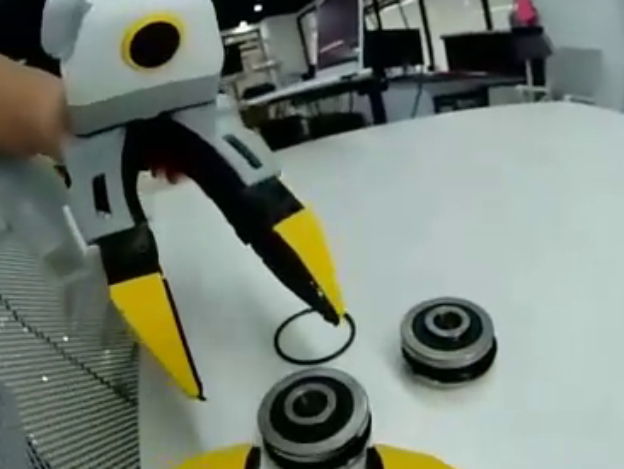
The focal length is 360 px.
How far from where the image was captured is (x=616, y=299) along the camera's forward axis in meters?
0.148

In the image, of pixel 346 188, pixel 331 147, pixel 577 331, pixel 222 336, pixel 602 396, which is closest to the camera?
pixel 602 396

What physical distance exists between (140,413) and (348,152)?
1.402ft

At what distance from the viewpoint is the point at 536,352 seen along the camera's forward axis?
0.451 ft

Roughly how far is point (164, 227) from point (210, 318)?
0.673 feet

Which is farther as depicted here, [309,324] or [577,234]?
[577,234]

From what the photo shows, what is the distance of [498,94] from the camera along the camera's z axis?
69.67 inches

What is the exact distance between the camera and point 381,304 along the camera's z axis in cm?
19.4

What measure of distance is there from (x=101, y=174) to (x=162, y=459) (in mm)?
126

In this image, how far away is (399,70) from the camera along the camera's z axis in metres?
2.172

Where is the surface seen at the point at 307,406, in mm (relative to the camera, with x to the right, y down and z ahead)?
(-2, 63, 122)

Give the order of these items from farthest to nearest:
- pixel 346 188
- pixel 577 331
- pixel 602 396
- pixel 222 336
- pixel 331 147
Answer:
pixel 331 147 → pixel 346 188 → pixel 222 336 → pixel 577 331 → pixel 602 396

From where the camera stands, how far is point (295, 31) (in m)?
3.955

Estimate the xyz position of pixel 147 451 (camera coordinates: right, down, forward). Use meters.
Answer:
(-0.075, 0.096, 0.128)

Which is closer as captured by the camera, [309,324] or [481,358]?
[481,358]

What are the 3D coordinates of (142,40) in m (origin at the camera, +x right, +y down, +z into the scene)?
(-0.069, -0.081, 0.121)

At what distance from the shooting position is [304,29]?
3932 mm

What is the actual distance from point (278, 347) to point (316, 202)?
0.192 metres

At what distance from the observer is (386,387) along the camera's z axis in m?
0.142

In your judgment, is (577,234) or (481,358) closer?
(481,358)

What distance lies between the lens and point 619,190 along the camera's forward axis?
10.32 inches

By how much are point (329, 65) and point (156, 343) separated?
2.776 feet

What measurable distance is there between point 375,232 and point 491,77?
6.725 ft
